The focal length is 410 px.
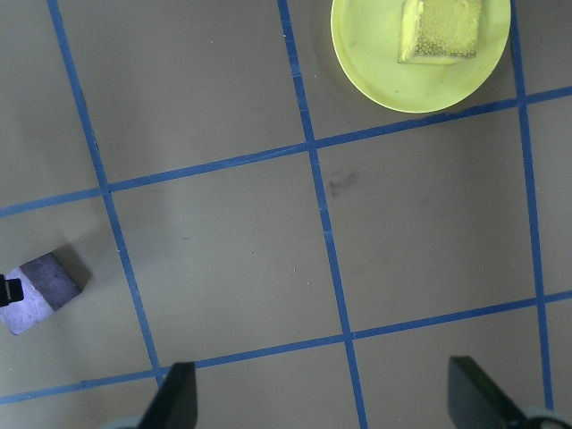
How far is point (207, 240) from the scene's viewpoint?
49.3 cm

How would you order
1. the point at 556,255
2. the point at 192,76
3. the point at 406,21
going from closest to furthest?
the point at 406,21
the point at 192,76
the point at 556,255

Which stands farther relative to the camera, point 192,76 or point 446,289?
point 446,289

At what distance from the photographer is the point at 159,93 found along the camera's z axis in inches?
18.10

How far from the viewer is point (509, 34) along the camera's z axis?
44.6 cm

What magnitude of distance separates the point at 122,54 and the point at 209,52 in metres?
0.10

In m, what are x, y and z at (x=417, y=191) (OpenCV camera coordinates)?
(0.149, -0.026, 0.480)

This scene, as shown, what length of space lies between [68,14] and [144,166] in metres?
0.18

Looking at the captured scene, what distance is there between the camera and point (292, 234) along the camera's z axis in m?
0.49

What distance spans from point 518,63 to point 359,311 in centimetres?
33.5

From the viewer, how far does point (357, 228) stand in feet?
1.60

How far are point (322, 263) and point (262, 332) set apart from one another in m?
0.12

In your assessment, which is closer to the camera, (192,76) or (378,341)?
(192,76)

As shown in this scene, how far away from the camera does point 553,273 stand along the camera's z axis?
499 mm

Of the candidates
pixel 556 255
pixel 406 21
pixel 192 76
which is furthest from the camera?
pixel 556 255

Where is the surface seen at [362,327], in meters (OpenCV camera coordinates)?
(0.091, 0.141, 0.514)

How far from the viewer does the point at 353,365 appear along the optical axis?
525mm

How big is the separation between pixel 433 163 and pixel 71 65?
0.42 m

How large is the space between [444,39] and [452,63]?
0.206 feet

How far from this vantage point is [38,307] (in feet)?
1.48

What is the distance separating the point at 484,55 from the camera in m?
0.44

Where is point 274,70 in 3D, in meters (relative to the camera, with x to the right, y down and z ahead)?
(-0.016, -0.158, 0.454)

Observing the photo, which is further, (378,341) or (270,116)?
(378,341)
